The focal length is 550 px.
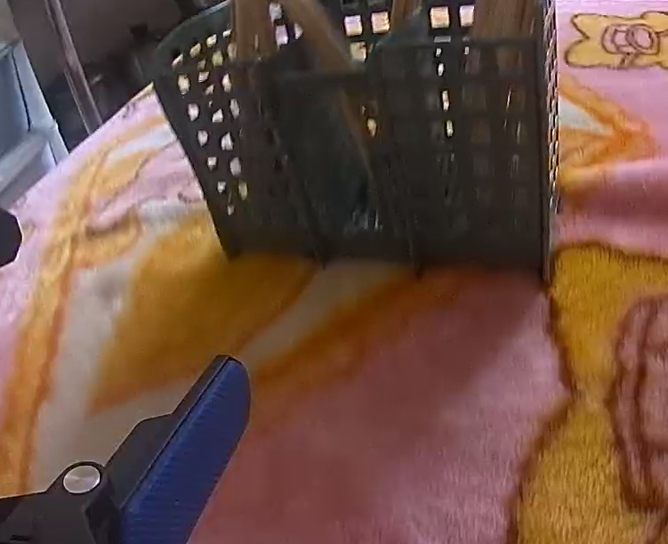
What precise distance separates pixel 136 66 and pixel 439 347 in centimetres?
110.0

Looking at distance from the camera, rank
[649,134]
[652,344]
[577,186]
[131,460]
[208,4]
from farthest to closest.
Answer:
[208,4]
[649,134]
[577,186]
[652,344]
[131,460]

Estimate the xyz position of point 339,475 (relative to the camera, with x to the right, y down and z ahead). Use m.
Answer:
(-0.001, 0.070, 0.180)

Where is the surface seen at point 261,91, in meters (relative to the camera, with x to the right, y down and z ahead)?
(-0.032, -0.073, 0.216)

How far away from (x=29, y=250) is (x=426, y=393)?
1.122 feet

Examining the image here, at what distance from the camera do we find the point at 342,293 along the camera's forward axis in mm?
251

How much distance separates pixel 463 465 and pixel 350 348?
0.073 meters

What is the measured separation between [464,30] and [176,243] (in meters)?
0.206

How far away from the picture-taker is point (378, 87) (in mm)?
193

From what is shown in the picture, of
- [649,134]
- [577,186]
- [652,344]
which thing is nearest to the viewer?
[652,344]

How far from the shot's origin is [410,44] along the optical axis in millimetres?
178

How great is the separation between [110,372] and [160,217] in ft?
0.436

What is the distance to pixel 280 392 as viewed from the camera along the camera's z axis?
21.7 cm

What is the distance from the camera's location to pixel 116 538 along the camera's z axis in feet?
0.239

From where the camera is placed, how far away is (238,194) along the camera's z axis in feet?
0.883

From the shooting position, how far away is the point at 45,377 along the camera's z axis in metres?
0.266

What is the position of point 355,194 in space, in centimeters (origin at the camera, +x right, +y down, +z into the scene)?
(0.9, -3.5, 24.7)

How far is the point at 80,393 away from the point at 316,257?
0.141 metres

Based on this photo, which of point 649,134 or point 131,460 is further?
point 649,134

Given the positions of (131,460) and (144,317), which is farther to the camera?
(144,317)

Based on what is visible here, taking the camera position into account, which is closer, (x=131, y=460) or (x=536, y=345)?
(x=131, y=460)

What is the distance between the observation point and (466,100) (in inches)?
7.25

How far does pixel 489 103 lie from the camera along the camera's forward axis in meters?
0.181
